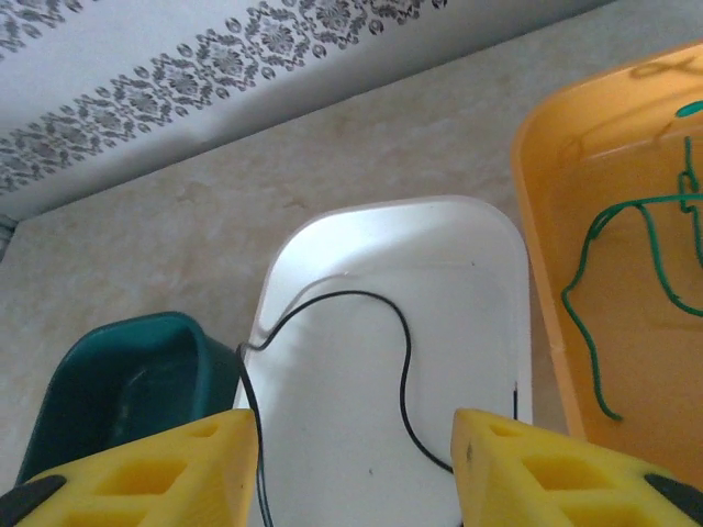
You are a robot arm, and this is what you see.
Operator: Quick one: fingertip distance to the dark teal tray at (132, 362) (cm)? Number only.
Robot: 34.3
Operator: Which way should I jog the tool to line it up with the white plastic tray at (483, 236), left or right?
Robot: right
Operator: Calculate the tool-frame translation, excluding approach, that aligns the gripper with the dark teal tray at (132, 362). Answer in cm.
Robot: 19.1 to the left, then 16.4 down
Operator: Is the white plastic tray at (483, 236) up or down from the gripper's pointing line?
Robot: down
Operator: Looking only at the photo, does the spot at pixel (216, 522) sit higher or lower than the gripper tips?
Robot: lower
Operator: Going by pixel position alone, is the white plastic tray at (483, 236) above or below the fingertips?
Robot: above
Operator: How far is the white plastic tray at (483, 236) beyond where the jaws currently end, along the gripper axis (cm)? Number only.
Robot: 17.2
